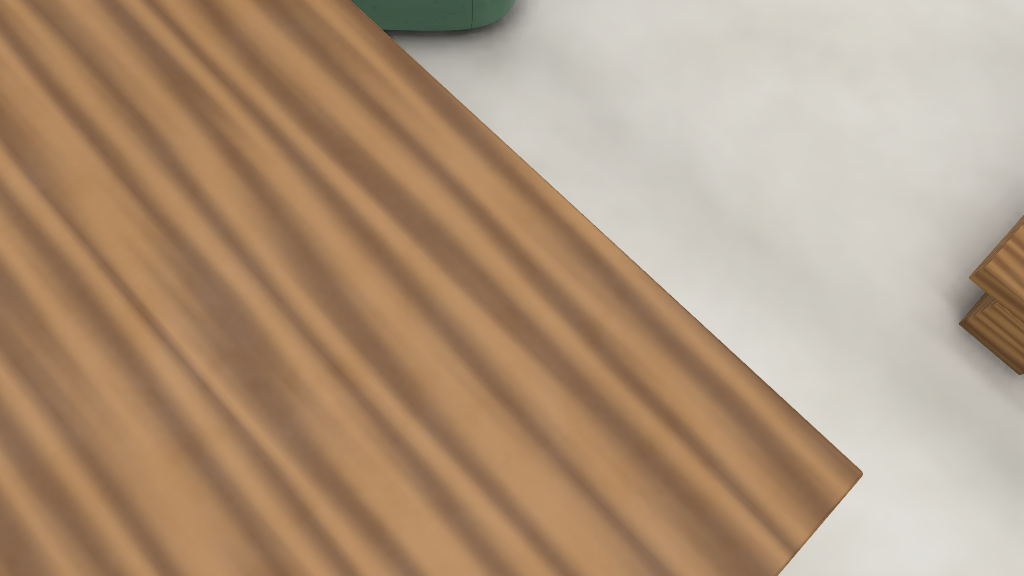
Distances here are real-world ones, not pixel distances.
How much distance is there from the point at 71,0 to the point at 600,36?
104.7 centimetres

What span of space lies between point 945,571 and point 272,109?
1.087 meters

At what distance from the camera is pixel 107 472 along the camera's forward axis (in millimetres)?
344

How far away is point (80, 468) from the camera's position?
344 millimetres

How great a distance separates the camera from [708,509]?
0.346m

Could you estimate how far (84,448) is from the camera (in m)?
0.347

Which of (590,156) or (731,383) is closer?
(731,383)

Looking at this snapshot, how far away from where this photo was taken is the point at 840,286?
1.222 m

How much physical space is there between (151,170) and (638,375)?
25.2 centimetres

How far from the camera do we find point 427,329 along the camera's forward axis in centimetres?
36.9

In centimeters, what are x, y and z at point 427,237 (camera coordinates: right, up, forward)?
(-4.0, 2.4, 38.4)

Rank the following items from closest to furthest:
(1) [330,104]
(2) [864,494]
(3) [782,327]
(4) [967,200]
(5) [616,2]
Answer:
(1) [330,104] → (2) [864,494] → (3) [782,327] → (4) [967,200] → (5) [616,2]

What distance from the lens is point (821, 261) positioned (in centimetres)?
123.5

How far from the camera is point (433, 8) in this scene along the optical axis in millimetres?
1277

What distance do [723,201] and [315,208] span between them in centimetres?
97.9

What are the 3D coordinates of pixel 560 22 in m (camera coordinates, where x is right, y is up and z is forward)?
(0.082, 0.448, 1.368)

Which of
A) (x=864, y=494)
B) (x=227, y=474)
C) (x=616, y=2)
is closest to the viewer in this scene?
(x=227, y=474)

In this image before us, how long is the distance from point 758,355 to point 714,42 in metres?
0.543

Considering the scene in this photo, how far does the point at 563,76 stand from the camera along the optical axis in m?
1.332

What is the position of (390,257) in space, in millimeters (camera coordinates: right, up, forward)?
(-57, 14, 380)

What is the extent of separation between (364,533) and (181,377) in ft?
0.352

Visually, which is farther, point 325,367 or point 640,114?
point 640,114
